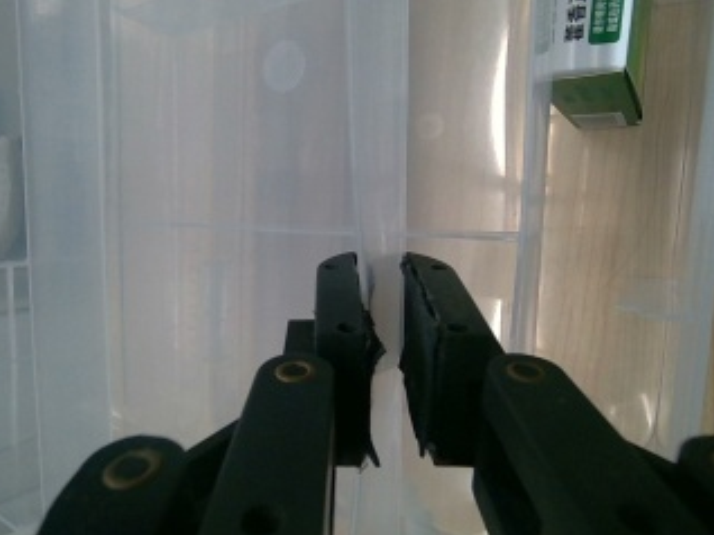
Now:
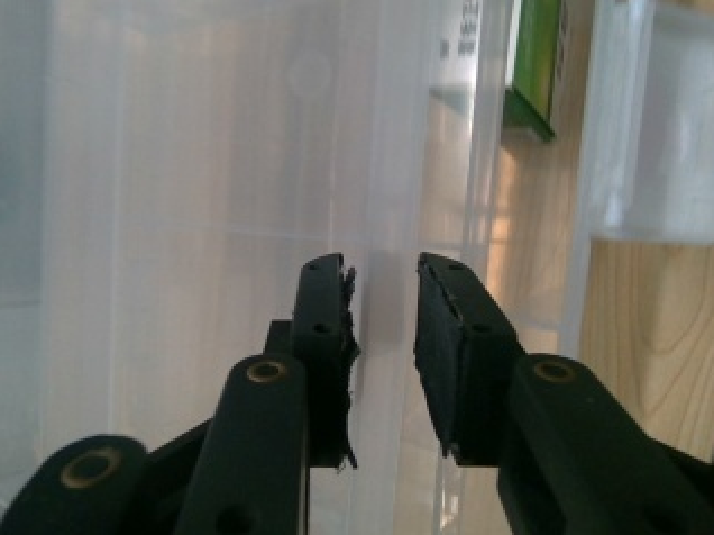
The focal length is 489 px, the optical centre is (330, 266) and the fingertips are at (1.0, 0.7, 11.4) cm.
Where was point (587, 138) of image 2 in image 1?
[713, 120]
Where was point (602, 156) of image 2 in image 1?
out of view
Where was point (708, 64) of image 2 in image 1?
out of view
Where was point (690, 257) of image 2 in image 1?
out of view
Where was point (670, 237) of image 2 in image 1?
out of view
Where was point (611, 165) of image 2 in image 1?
out of view
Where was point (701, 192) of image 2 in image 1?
out of view
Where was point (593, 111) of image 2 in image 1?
out of view
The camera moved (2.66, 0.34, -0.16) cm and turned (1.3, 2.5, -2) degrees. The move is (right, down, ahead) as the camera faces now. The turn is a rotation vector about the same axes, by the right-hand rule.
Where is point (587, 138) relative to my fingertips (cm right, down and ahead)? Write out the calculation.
In image 1: (713, 120)
Lens distortion: small
Without the rotation = (713, 120) rotated by (-1.3, -2.5, 2) degrees = (682, 149)
Shift in x = 682 - 587 = 95 px
Pixels from centre = 682 - 330 = 352 px
Depth = (focal length × move right - pixels from centre × move ahead) / shift = (489 × 2.66 - 352 × (-0.16)) / 95 = (1300.74 - (-56.32)) / 95 = 1357.06 / 95 = 14.3 cm
Right of the camera = (x - centre x) × depth / focal length = (587 - 330) × 14.3 / 489 = 7.5 cm
Down from the camera = (y - centre y) × depth / focal length = (138 - 266) × 14.3 / 489 = -3.7 cm
From the fingertips = (right, down, depth) - fingertips = (7.5, -3.7, 14.3) - (1.0, 0.7, 11.4) = (6.5, -4.4, 2.9) cm
Is that point where the fingertips would close? no
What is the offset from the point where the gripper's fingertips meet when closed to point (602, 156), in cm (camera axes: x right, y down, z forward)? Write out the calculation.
In image 1: out of view, so can't triangulate
Depth by eye ≈ 13.1 cm
Right of the camera = (x - centre x) × depth / focal length = (602 - 330) × 13.1 / 489 = 7.3 cm
Down from the camera = (y - centre y) × depth / focal length = (156 - 266) × 13.1 / 489 = -2.9 cm
From the fingertips = (right, down, depth) - fingertips = (7.3, -2.9, 13.1) - (1.0, 0.7, 11.4) = (6.3, -3.6, 1.7) cm
Is that point where the fingertips would close? no
